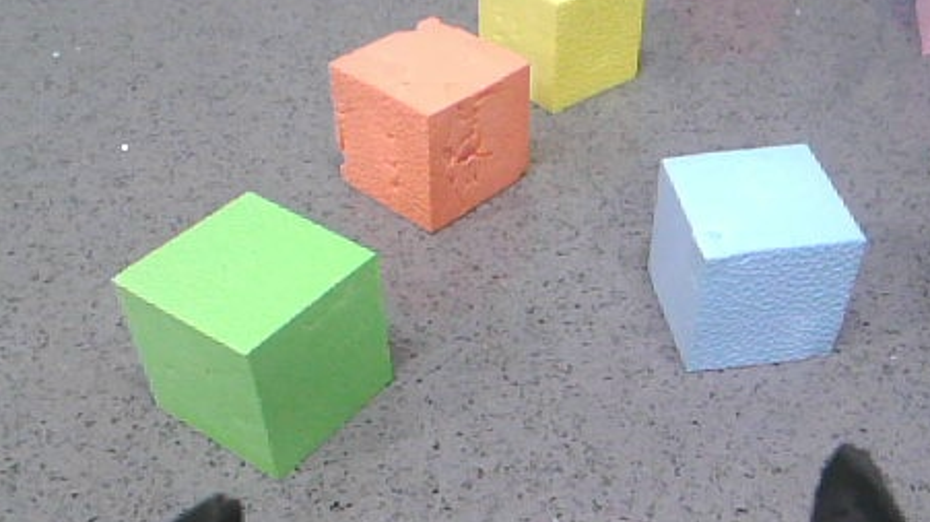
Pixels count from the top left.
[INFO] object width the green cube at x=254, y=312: 9.0cm
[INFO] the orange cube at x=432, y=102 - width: 8.4cm
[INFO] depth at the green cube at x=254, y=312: 31.7cm
